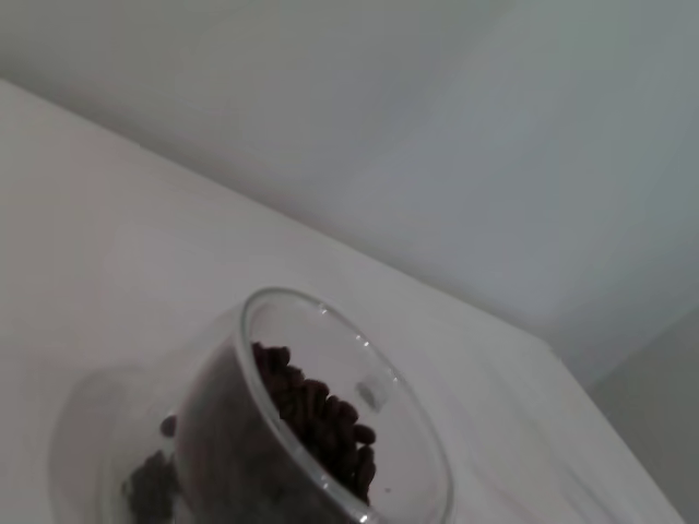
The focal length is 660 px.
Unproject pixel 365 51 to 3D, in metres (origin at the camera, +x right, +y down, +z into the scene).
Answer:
(0.016, -0.143, 0.449)

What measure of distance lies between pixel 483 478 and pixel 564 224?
0.362 metres

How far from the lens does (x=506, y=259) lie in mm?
715

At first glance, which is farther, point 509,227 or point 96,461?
point 509,227

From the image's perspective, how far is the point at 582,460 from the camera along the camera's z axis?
634 mm

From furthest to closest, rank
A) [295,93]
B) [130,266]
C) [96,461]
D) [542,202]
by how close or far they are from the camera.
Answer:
[542,202] > [295,93] > [130,266] > [96,461]

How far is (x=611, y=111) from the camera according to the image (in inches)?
24.10

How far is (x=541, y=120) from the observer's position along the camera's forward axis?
0.580m

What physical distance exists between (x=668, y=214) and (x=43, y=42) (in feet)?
2.284

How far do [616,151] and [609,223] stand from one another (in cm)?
11.6

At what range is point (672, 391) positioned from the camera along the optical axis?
98.3cm

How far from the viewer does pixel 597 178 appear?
0.677 meters

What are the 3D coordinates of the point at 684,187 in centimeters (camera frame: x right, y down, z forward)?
(38.5, -8.8, 75.7)

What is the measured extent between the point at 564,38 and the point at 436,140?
0.124 meters

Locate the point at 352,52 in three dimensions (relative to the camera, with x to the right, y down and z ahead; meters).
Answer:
(0.007, -0.141, 0.444)

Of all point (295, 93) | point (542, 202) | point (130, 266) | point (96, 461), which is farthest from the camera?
point (542, 202)

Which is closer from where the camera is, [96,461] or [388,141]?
[96,461]

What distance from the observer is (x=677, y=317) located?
1.007 meters

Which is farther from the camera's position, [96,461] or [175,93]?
[175,93]

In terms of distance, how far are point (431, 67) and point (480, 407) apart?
264 millimetres

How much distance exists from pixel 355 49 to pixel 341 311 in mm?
176

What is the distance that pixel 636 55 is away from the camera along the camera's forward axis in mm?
573

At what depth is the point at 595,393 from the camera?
3.459ft
